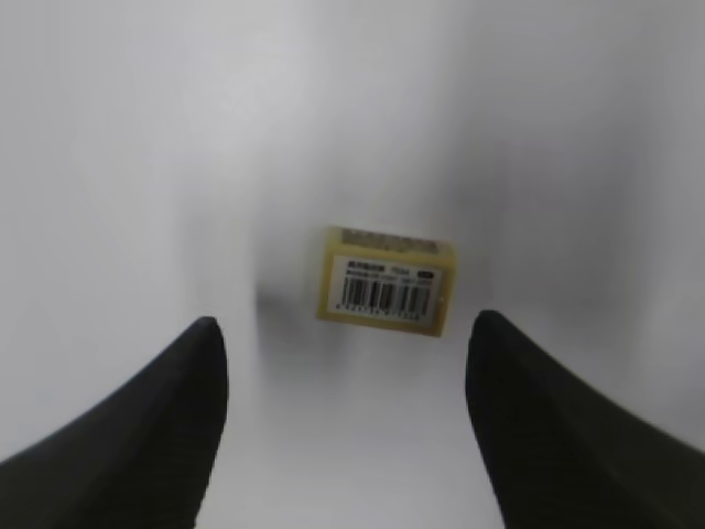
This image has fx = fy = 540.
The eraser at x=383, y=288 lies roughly 1.8 centimeters from the fingertips.
